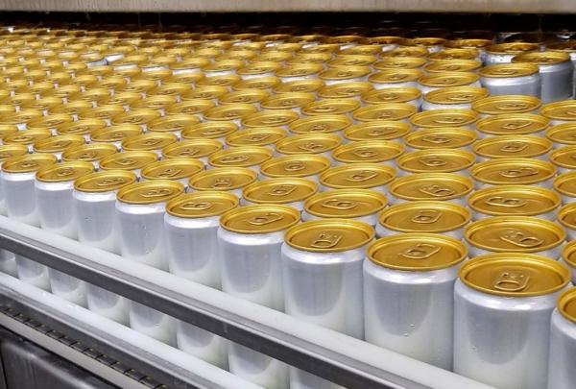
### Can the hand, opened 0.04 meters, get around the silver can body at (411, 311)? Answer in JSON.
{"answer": false}

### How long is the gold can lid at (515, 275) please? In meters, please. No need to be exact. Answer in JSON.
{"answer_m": 0.06}

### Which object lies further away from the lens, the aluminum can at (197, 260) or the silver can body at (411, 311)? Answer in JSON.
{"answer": "aluminum can"}

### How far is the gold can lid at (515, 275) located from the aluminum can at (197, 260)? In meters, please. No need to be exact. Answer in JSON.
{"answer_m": 0.21}

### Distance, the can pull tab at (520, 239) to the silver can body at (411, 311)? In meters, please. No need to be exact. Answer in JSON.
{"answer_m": 0.08}

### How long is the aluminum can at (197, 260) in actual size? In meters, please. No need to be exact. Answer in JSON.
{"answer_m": 0.11}

